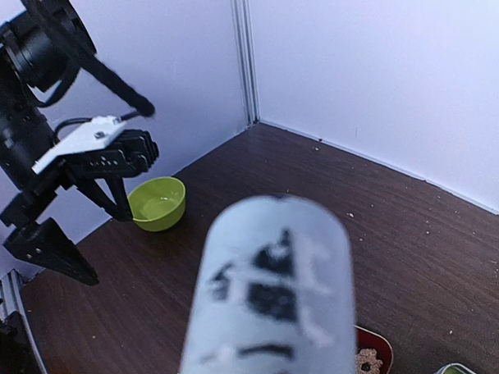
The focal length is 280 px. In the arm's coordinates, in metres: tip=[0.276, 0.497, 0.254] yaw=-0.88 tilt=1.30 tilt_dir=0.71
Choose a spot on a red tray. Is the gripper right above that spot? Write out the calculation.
Red tray: pixel (369, 339)
Spot straight below the gripper: below the picture
Error right in the picture ≈ 0.100 m
Error up in the picture ≈ 0.076 m
Picture right, in the arm's axes = (cos(yaw), sin(yaw)) = (cos(-0.88), sin(-0.88)) = (0.637, -0.771)
Picture up, in the arm's axes = (-sin(yaw), cos(yaw)) = (0.771, 0.637)
Move = error right * picture right + error up * picture up = 0.100 * (0.637, -0.771) + 0.076 * (0.771, 0.637) = (0.122, -0.029) m
New position = tip + move = (0.276, 0.497) + (0.122, -0.029) = (0.398, 0.468) m
Distance to move = sqrt(0.122^2 + (-0.029)^2) = 0.125 m
Lined up (within 0.02 m)? 0.125 >= 0.02, so no
